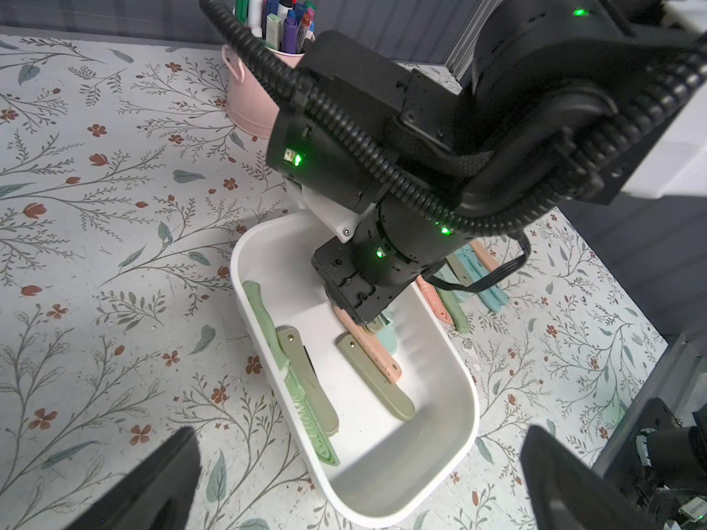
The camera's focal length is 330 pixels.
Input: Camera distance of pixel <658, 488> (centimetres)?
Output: Roughly 40.3 centimetres.
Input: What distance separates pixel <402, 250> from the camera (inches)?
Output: Approximately 7.5 inches.
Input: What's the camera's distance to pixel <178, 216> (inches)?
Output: About 13.7 inches.
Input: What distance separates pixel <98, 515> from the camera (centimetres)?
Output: I'd say 6.6 centimetres.
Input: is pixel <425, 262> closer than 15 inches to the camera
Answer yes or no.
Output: yes
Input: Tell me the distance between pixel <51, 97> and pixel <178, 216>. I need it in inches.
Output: Roughly 7.4 inches in a straight line.
